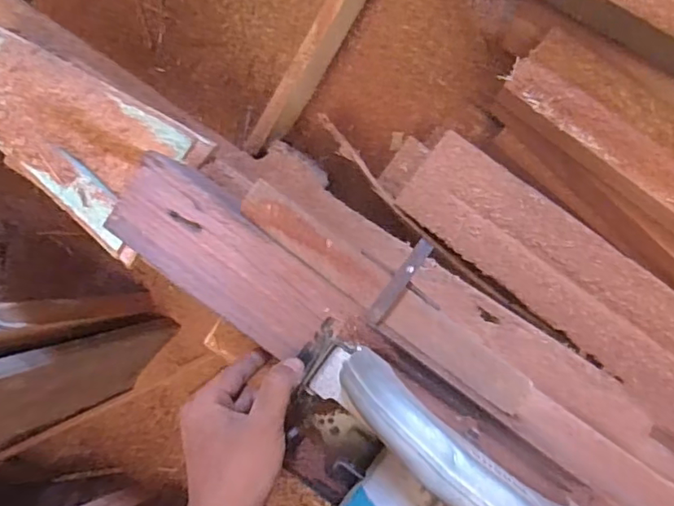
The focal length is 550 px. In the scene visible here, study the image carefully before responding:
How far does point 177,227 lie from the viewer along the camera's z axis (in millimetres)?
454

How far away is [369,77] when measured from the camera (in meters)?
0.832

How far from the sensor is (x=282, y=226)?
1.492 ft

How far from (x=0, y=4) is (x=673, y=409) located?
34.92 inches

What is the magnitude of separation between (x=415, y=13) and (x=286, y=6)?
26.1 centimetres

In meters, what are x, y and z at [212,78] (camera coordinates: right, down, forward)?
(-0.240, -0.343, 1.154)

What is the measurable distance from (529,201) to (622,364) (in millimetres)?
212

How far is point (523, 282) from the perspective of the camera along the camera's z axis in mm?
608

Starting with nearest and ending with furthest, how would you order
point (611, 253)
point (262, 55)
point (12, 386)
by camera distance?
point (611, 253) < point (12, 386) < point (262, 55)

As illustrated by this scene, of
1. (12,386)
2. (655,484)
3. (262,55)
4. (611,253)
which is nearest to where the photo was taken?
(655,484)

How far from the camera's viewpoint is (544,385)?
56.1cm

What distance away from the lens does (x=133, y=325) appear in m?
0.971

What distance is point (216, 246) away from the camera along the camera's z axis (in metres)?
0.449

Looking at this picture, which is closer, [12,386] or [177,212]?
[177,212]

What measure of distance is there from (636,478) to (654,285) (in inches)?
8.26

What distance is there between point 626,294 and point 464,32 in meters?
0.463

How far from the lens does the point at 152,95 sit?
0.673 m

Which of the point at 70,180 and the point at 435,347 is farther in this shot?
the point at 70,180

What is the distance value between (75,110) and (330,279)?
30.5 cm

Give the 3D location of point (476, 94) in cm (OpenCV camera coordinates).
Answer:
(21.5, -23.8, 82.7)

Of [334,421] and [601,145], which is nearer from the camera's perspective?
[334,421]

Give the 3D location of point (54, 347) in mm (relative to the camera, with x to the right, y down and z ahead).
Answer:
(-390, 136, 824)

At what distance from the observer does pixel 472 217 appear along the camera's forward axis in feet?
2.066
